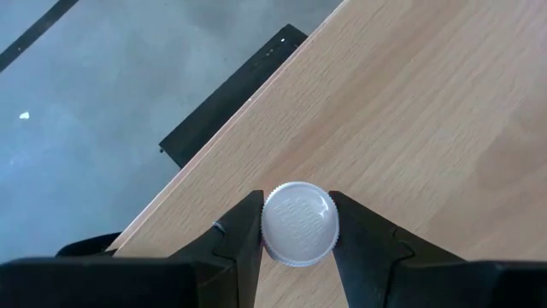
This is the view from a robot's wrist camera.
Which is the closer of the two, the spot at column 320, row 115 or the spot at column 253, row 242?
The spot at column 253, row 242

How far away from the viewer does the spot at column 492, row 58 sit? Round it. Write numbers in words.
Fifteen centimetres

30 centimetres: is the spot at column 429, row 231 farther than that from the camera? Yes or no?
No

I want to know how far the spot at column 510, row 28 is from the spot at column 429, row 231. Round it. Write numbers in words.
Twelve centimetres

Estimate how far the spot at column 253, row 242 lies from the spot at column 320, row 115 in the physical scene. Round it. Write numbers in words.
Ten centimetres

Estimate the camera's range to the spot at column 289, row 128. Round it. Write numbers in words.
Fifteen centimetres

camera to the spot at column 510, row 28 distance pls
Round it. Write numbers in words.
Sixteen centimetres

